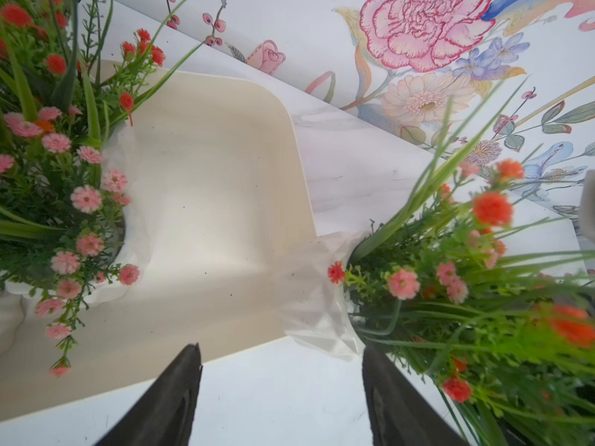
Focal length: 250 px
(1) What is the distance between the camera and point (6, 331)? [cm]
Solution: Approx. 18.3 cm
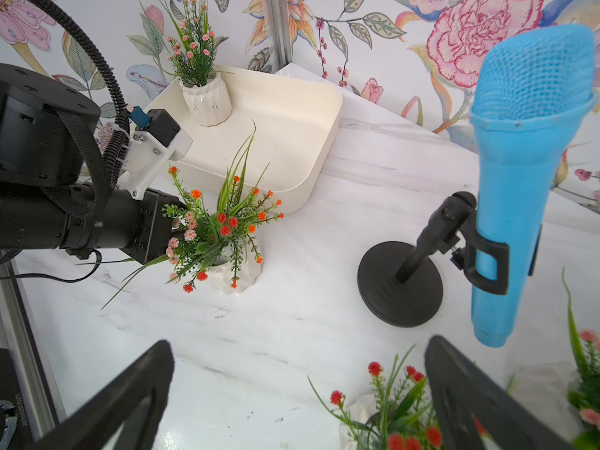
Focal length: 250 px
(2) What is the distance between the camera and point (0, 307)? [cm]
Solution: Approx. 38.8 cm
